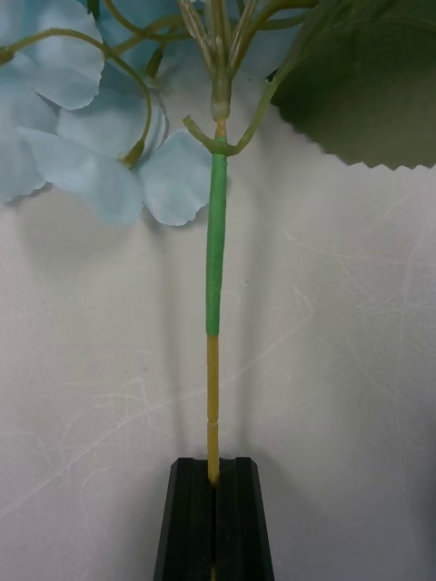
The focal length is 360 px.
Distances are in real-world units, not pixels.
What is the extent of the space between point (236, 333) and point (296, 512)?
0.053 meters

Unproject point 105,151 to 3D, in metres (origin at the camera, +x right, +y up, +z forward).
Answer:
(-0.036, 0.046, 0.117)

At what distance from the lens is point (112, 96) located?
117mm

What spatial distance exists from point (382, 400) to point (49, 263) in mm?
110

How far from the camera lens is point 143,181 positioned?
0.378 ft

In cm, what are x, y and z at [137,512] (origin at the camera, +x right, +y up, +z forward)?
(-2.2, -6.4, 10.1)

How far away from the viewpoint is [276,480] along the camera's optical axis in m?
0.101

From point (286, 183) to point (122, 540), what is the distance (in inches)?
4.61

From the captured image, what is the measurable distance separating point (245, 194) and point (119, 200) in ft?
0.133

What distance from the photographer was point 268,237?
0.112m

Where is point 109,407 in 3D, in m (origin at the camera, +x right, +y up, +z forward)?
(-0.032, -0.035, 0.105)

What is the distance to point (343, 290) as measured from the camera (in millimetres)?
109

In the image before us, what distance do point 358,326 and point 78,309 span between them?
0.085 metres

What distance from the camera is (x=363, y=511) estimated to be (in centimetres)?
10.0

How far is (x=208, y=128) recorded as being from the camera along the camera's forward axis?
0.386 ft

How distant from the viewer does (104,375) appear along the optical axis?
10.7cm

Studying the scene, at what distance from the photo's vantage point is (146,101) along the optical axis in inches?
4.60

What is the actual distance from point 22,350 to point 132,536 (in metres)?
0.063
